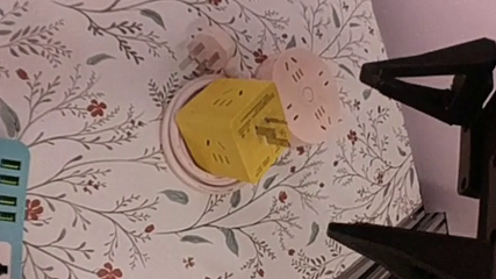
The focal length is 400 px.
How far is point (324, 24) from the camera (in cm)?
47.3
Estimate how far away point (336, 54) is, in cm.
48.1
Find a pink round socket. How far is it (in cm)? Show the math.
Position in the image: (303, 79)
Opposite edges: (281, 53), (331, 133)
Size in pixels = √((331 − 281)² + (133 − 53)²) = 94 px
Physical size ≈ 9.7 cm
Depth = focal length × physical size / size in pixels = 400 × 9.7 / 94 = 41.3 cm
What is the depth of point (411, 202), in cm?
57.8
